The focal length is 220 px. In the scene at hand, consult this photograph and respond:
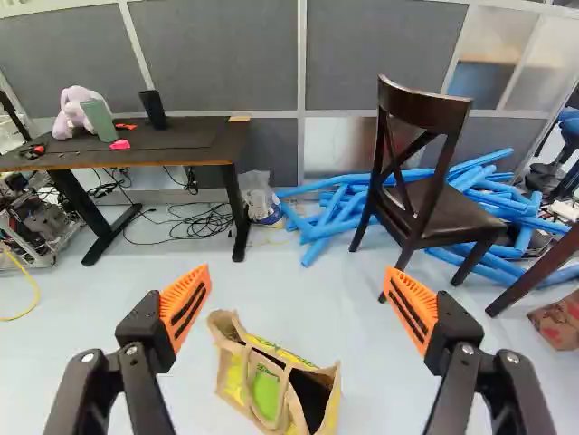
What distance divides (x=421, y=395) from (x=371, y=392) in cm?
18.7

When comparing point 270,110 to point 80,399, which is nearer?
point 80,399

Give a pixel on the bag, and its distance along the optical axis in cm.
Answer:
(266, 392), 69.8 cm

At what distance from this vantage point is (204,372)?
870mm

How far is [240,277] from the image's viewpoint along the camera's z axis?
1.204 meters

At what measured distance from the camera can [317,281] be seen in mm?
1186

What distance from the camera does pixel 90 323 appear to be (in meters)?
1.007

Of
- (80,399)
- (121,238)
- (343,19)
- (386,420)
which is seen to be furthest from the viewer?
(121,238)

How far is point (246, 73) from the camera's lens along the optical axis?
1125 mm

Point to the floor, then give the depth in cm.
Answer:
(299, 308), 106.7 cm

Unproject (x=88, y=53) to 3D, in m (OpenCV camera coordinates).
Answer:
(-1.029, -0.853, 1.009)

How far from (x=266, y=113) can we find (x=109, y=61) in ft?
2.630

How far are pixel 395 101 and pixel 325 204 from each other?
3.217ft

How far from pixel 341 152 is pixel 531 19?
115.9cm

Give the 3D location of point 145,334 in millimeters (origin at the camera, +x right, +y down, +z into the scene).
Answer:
(-78, 55, 109)

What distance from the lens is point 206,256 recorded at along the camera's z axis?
1.318 metres

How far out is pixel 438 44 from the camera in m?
1.101

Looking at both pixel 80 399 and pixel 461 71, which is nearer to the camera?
pixel 80 399

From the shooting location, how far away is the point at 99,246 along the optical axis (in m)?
1.318
